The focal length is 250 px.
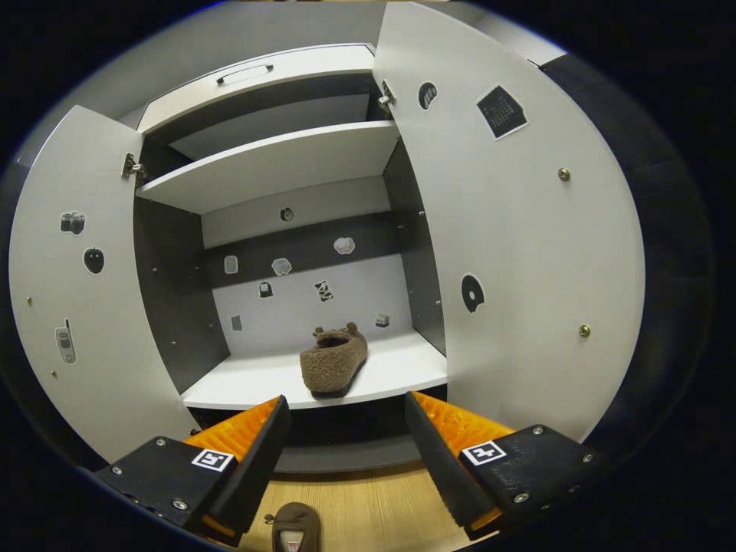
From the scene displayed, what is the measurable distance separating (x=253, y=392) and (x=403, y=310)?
0.454 m

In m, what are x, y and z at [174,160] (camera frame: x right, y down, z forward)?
(-0.494, -0.356, 0.421)

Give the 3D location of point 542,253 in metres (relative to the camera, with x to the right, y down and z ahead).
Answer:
(0.127, -0.019, 0.144)

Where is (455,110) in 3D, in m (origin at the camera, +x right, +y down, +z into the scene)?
(0.094, -0.187, 0.180)

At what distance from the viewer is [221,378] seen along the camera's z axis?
17.45 inches

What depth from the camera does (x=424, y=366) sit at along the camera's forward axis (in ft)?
1.380

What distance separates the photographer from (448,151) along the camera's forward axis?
23.1cm

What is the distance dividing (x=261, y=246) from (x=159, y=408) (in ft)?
1.716

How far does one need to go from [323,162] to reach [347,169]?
91mm

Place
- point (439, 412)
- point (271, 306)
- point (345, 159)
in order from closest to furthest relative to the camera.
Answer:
point (439, 412), point (345, 159), point (271, 306)

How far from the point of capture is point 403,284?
67.2 cm

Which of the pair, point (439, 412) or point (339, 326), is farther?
point (339, 326)

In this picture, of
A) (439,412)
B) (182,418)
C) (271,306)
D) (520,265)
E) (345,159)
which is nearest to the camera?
(439,412)

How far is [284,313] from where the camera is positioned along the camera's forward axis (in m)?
0.635

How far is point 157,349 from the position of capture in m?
0.312

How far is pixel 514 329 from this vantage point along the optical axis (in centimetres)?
19.0

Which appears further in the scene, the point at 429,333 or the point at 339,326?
the point at 339,326

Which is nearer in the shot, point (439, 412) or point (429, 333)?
point (439, 412)

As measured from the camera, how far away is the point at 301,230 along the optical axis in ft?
2.084

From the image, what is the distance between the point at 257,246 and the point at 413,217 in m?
0.421

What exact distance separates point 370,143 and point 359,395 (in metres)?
0.538

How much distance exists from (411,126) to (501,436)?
0.394 metres

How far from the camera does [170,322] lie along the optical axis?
1.249 feet
